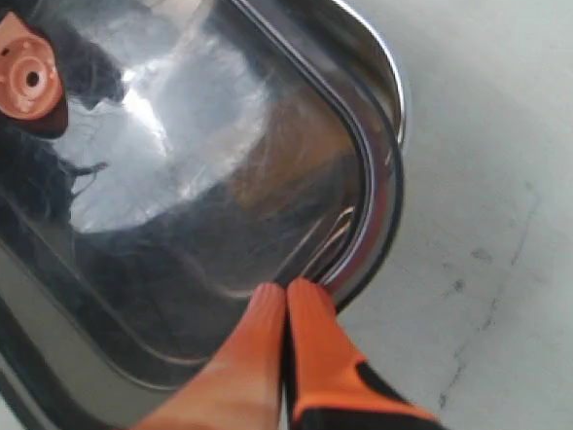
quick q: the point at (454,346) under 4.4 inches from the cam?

no

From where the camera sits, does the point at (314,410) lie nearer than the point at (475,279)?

yes

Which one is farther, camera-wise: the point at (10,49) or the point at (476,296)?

point at (10,49)

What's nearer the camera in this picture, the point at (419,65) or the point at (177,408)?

point at (177,408)

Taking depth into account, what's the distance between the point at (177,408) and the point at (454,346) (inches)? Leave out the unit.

6.0

